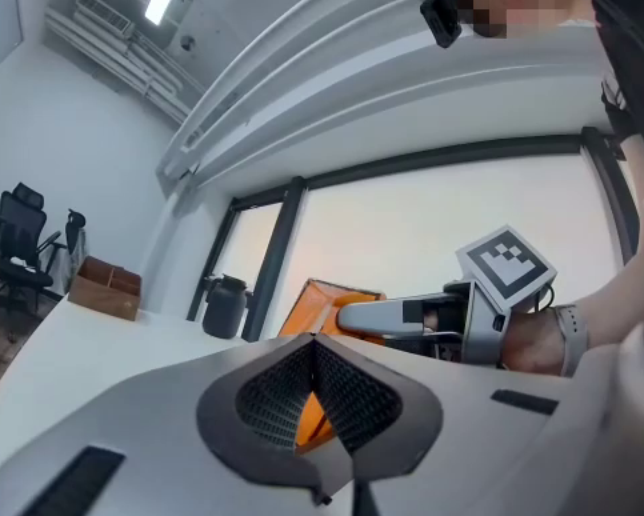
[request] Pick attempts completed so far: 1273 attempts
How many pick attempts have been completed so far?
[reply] So far, 1273 attempts have been completed.
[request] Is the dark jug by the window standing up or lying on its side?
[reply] The dark jug is standing upright.
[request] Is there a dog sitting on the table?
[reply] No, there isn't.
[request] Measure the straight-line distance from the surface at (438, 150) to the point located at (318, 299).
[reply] Just about 1025 millimetres.
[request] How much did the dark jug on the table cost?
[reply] Can't tell from the photo.
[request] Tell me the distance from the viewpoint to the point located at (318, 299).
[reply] Roughly 226 millimetres.
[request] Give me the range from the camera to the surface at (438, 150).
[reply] 841 millimetres, roughly.
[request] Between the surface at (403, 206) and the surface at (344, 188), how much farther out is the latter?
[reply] I'd say 266 millimetres.
